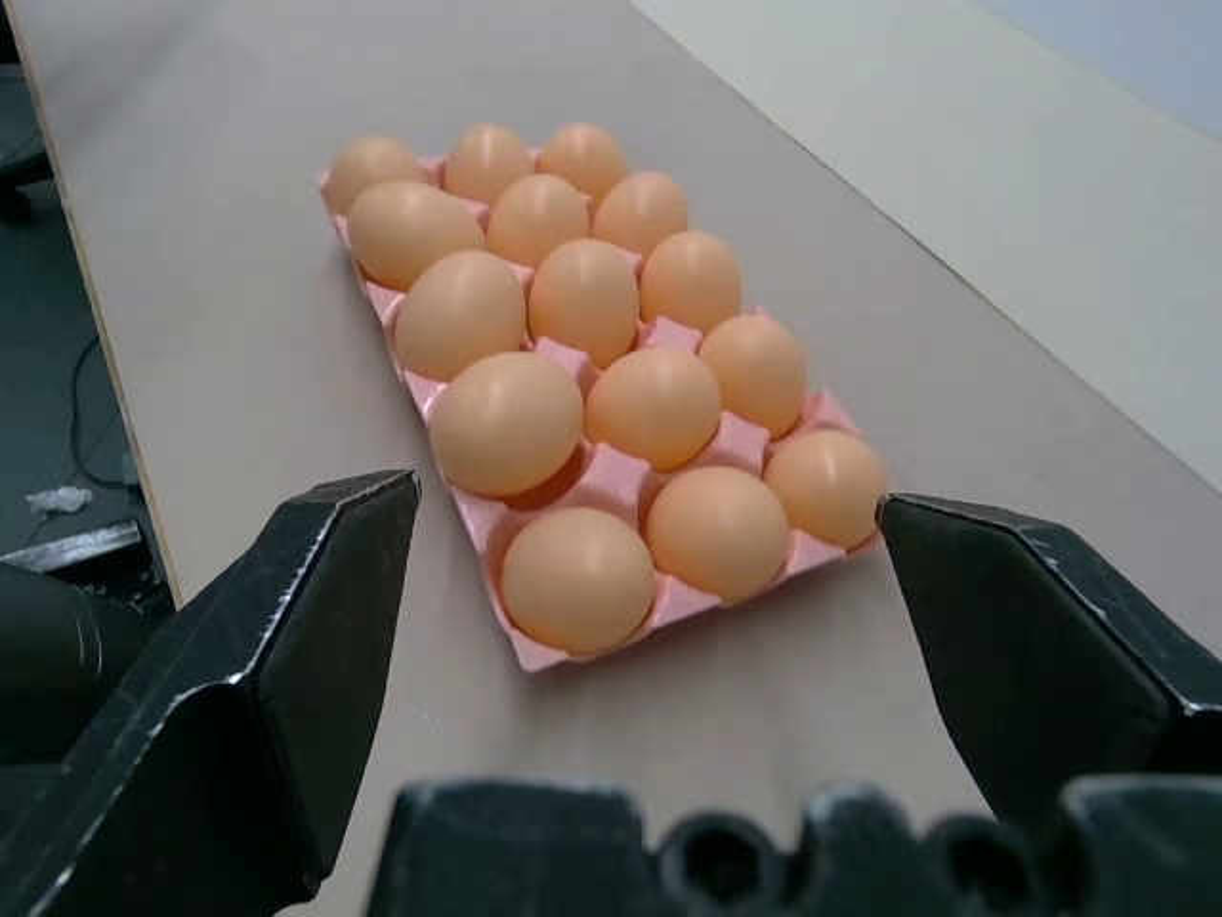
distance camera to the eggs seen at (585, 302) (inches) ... 10.1
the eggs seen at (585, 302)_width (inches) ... 1.6
